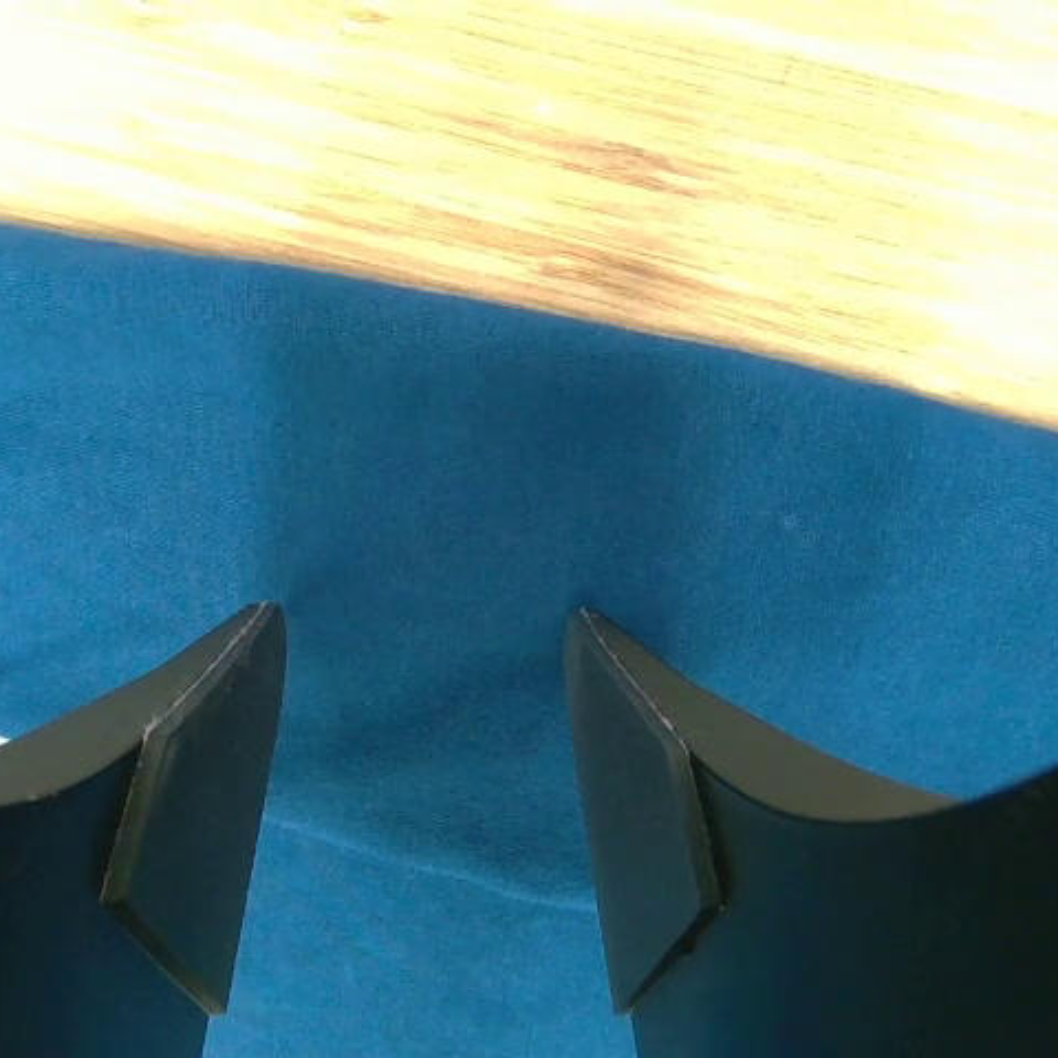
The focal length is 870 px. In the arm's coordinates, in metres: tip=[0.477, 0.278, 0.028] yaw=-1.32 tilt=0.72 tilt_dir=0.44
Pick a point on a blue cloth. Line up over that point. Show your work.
Blue cloth: at (27, 452)
Where the gripper would land: (425, 622)
Gap right in the image ~ -0.075 m
Gap up in the image ~ 0.030 m
Image right, in the arm's axes = (cos(yaw), sin(yaw)) = (cos(-1.32), sin(-1.32)) = (0.248, -0.969)
Image up, in the arm's axes = (-sin(yaw), cos(yaw)) = (0.969, 0.248)
Move = gap right * image right + gap up * image up = -0.075 * (0.248, -0.969) + 0.030 * (0.969, 0.248) = (0.010, 0.080) m
New position = tip + move = (0.477, 0.278) + (0.010, 0.080) = (0.487, 0.358) m
Distance to move = sqrt(0.010**2 + 0.080**2) = 0.081 m
Lined up before moving (within 0.02 m)? 0.081 >= 0.02, so no
